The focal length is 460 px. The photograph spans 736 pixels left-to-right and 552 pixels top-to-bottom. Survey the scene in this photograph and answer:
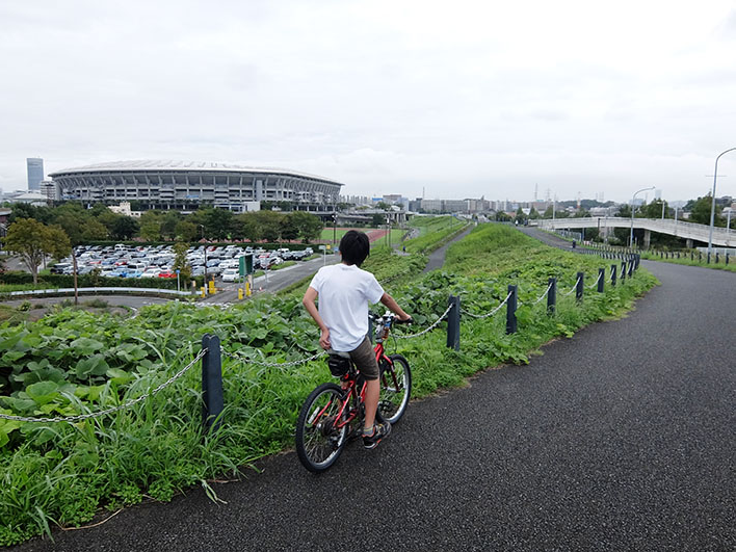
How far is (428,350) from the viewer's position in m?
5.04

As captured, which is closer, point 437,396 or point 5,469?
point 5,469

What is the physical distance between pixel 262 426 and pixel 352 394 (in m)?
0.70

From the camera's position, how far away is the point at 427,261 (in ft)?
106

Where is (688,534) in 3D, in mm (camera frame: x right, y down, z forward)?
(1679, 1356, 2435)

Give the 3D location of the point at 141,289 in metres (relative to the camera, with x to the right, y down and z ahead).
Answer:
(-18.69, 1.13, 38.42)

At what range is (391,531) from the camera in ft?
7.98

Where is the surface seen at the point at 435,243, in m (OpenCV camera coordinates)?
(6.52, -3.12, 45.16)

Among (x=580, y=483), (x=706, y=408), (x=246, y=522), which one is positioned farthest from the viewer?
(x=706, y=408)

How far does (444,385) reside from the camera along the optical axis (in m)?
4.62

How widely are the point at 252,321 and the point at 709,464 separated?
4080 millimetres

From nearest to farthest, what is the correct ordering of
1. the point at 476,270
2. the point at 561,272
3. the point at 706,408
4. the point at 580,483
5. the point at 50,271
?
the point at 580,483 < the point at 706,408 < the point at 561,272 < the point at 476,270 < the point at 50,271

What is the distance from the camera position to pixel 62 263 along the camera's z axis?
171ft

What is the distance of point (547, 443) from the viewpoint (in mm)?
3482

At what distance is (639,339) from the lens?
6.91 meters

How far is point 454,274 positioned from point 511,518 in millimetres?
8410

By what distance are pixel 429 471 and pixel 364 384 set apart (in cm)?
71

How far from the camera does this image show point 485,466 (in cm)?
311

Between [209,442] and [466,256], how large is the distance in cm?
2984

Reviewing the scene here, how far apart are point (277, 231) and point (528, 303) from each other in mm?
67295

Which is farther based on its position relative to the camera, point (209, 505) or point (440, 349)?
point (440, 349)

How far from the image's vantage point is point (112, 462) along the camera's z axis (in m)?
2.73

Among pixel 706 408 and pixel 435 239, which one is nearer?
pixel 706 408
